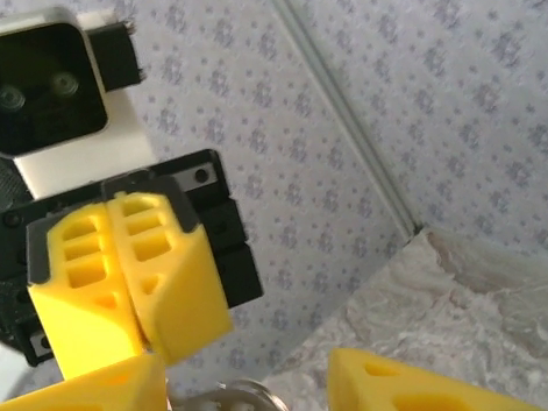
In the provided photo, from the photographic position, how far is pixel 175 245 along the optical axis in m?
0.127

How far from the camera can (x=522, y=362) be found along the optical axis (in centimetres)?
63.0

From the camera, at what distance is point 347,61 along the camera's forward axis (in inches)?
32.44

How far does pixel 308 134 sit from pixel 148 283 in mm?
806

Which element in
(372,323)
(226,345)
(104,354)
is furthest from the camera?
(226,345)

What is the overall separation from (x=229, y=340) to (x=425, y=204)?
48.3cm

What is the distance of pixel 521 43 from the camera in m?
0.535

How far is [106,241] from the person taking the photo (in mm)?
131

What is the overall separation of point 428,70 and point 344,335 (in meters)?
0.479

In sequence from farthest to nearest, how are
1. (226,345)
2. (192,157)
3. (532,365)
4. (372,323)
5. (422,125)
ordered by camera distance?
(226,345) → (372,323) → (422,125) → (532,365) → (192,157)

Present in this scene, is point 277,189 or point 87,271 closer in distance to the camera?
point 87,271

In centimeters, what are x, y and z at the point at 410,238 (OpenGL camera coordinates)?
(29.9, -7.2, -103.0)

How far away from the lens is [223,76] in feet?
2.668

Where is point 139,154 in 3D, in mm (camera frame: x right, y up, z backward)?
(-54, 21, -179)

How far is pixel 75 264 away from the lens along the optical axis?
124mm

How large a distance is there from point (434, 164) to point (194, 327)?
2.570ft

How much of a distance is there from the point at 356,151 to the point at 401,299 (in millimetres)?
306

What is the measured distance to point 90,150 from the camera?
6.65 inches

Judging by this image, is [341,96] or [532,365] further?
[341,96]

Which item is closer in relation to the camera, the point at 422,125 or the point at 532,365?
the point at 532,365

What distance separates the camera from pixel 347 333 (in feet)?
2.795

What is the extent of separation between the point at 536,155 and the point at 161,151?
573 mm

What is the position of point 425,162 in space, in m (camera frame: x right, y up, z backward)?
(0.275, 0.079, -0.851)
